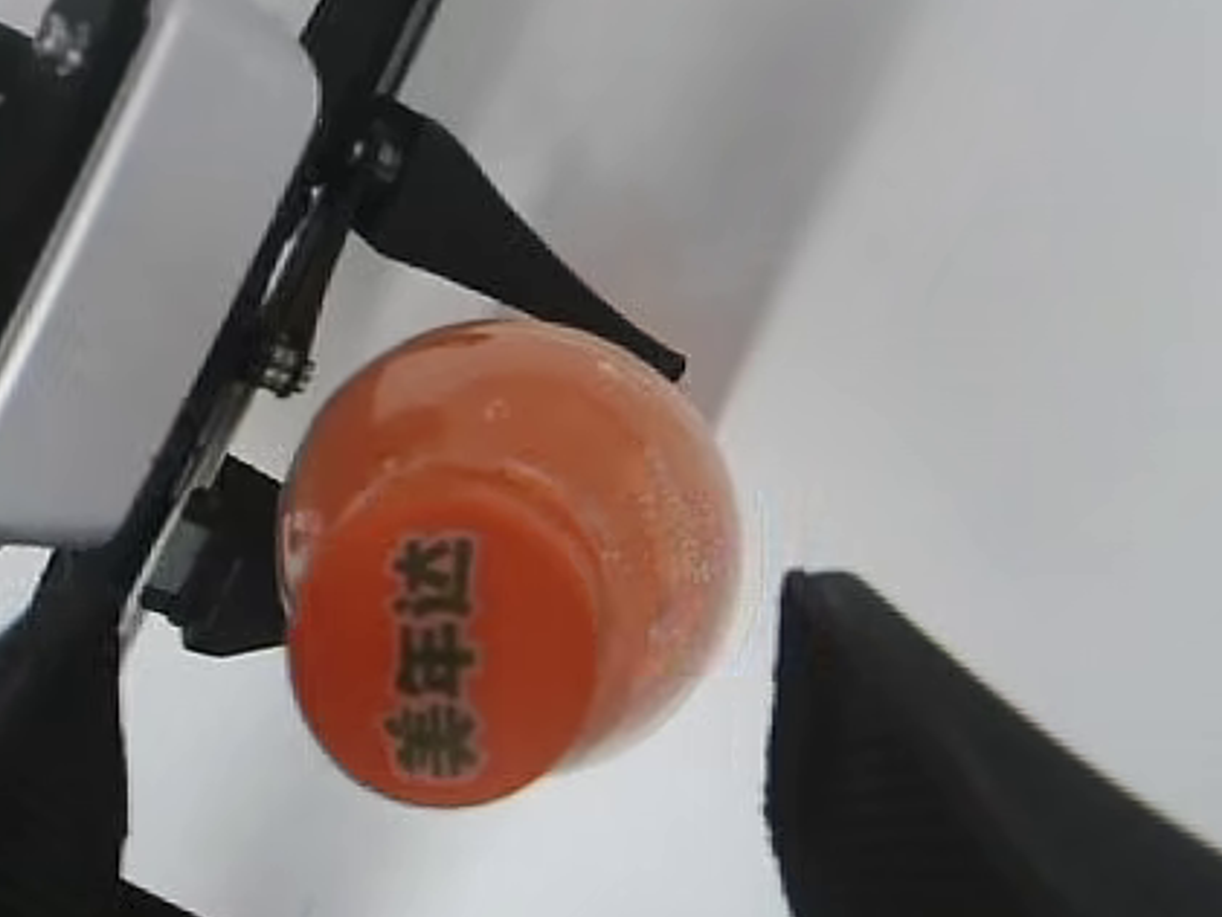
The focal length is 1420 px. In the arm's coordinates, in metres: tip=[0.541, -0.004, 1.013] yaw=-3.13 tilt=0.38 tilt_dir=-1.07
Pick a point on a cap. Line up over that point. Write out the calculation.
Cap: pixel (445, 639)
Spot straight below the gripper: (460, 671)
Gap right in the picture ≈ -0.002 m
Gap up in the picture ≈ 0.003 m
Picture right, in the arm's axes = (cos(yaw), sin(yaw)) = (cos(-3.13), sin(-3.13)) = (-1.000, -0.012)
Picture up, in the arm's axes = (-sin(yaw), cos(yaw)) = (0.012, -1.000)
Move = gap right * picture right + gap up * picture up = -0.002 * (-1.000, -0.012) + 0.003 * (0.012, -1.000) = (0.002, -0.003) m
New position = tip + move = (0.541, -0.004) + (0.002, -0.003) = (0.543, -0.007) m
Length of the move = sqrt(0.002^2 + (-0.003)^2) = 0.004 m
Lined up to begin with (within 0.02 m)? 0.004 < 0.02, so yes
